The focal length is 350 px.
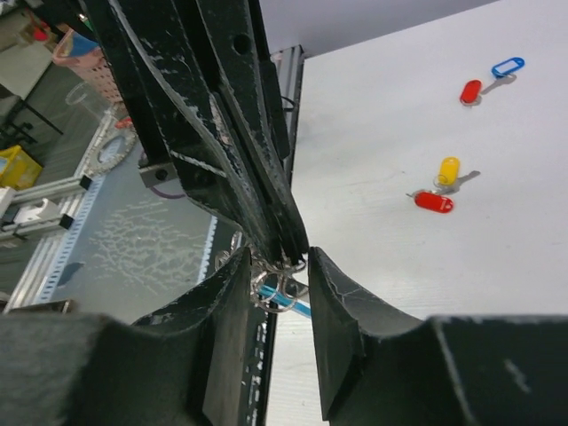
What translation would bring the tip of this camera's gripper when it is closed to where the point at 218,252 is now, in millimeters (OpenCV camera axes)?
(-101, 44, 400)

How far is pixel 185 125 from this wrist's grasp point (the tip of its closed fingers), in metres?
0.070

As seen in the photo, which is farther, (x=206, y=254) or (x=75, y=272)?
(x=75, y=272)

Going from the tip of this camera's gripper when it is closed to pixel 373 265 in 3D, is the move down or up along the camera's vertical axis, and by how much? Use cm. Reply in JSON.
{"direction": "down", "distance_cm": 4.9}

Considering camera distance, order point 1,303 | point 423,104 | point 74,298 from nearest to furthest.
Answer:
point 423,104 → point 74,298 → point 1,303

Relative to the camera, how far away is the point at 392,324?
70 mm

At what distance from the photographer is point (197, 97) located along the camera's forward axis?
122mm

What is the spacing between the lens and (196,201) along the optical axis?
160mm

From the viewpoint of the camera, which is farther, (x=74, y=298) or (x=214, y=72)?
(x=74, y=298)

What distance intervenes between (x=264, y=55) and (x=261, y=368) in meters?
0.376

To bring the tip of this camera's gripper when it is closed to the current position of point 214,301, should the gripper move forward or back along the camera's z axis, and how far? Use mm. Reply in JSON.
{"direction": "back", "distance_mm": 62}

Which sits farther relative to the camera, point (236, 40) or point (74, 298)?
point (74, 298)

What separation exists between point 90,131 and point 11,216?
2.263 metres

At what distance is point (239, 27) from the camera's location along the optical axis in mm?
129

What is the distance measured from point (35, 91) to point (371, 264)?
15.748ft

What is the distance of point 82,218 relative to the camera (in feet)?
2.462

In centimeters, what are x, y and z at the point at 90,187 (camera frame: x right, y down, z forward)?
(-45.4, -6.2, 80.7)

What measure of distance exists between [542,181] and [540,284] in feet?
0.437

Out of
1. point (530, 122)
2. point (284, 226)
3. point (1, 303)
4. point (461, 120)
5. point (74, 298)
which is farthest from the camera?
point (1, 303)

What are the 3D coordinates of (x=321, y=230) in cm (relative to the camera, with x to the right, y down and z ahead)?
(5.5, 2.3, 50.3)

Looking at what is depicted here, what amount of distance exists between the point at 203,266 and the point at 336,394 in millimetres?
498

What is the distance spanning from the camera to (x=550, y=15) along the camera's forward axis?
54.2 centimetres

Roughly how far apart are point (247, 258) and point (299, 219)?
0.092 feet

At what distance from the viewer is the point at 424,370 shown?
0.036 m

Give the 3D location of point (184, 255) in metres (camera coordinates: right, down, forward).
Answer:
(-0.166, 0.068, 0.577)

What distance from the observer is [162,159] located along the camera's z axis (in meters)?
0.174

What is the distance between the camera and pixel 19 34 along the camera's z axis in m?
4.209
